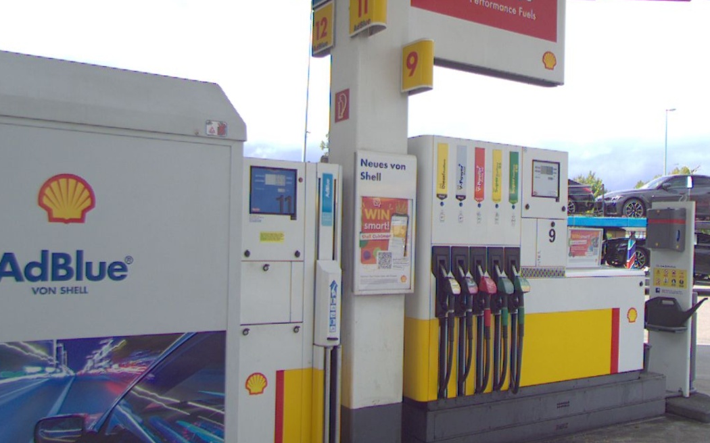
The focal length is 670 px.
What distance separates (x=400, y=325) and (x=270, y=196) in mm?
1320

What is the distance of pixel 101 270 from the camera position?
10.8 ft

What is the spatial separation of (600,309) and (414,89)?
7.85 ft

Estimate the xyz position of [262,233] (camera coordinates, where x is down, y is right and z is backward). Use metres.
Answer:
(0.07, -0.53, -3.88)

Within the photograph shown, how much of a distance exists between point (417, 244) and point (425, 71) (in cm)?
108

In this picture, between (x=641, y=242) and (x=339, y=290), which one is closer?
(x=339, y=290)

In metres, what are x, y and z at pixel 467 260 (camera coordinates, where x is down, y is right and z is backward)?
(0.26, 0.78, -4.54)

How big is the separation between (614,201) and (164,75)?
63.1 feet

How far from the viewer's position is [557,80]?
5.28 m

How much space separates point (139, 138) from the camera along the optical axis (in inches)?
134

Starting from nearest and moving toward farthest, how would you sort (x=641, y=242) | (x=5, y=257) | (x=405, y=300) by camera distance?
(x=5, y=257)
(x=405, y=300)
(x=641, y=242)

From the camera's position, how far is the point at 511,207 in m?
4.84

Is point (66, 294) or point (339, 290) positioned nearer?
point (66, 294)

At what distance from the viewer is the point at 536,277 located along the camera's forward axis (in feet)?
16.2

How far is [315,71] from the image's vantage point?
13.6ft

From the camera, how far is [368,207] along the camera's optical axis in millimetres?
4239

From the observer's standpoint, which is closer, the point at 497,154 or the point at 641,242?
the point at 497,154

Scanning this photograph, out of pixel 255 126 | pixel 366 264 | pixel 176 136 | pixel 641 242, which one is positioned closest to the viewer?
pixel 176 136

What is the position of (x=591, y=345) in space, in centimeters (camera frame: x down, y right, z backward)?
(96, 191, -526)

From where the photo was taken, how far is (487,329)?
188 inches

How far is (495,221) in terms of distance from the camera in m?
4.71

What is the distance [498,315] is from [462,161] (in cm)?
105

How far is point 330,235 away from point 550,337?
201 cm
